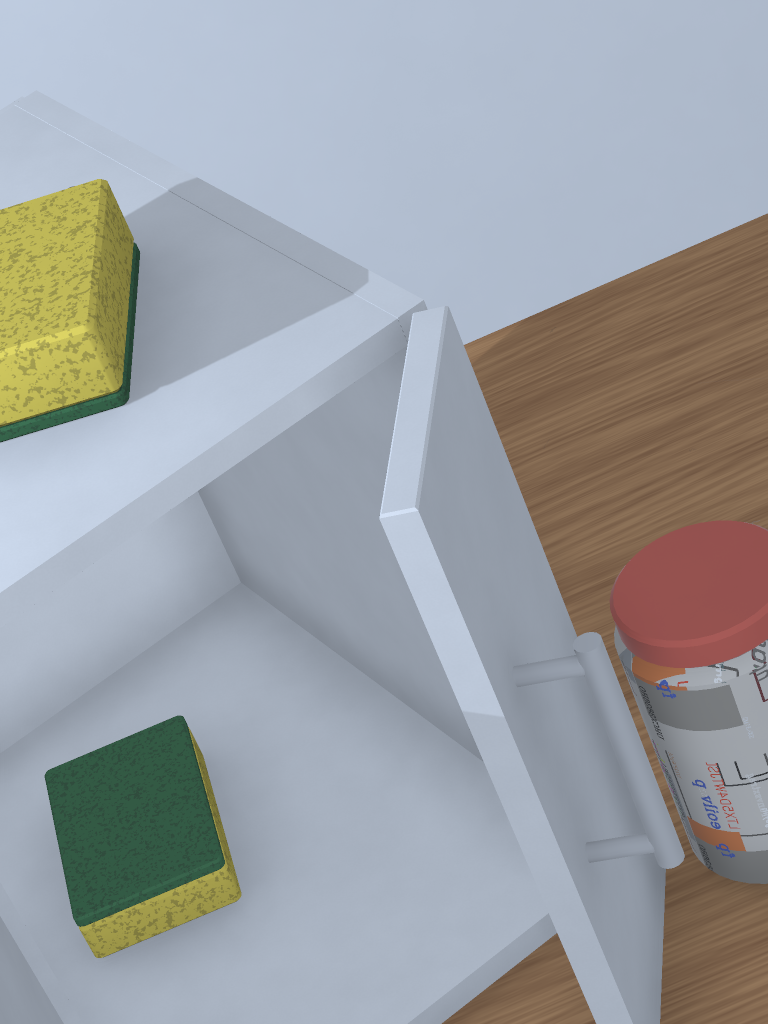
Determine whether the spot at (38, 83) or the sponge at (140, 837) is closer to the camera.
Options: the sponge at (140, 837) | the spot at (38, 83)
the sponge at (140, 837)
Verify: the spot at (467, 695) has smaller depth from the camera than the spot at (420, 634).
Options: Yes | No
Yes
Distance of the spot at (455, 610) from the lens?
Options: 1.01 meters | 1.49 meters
1.01 meters
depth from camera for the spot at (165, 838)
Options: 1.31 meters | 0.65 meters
1.31 meters
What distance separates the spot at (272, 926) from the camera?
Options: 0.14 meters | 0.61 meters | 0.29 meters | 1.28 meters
1.28 meters
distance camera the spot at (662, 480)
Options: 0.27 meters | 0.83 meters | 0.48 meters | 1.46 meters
1.46 meters
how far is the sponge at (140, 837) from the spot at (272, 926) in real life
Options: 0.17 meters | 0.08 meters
0.08 meters
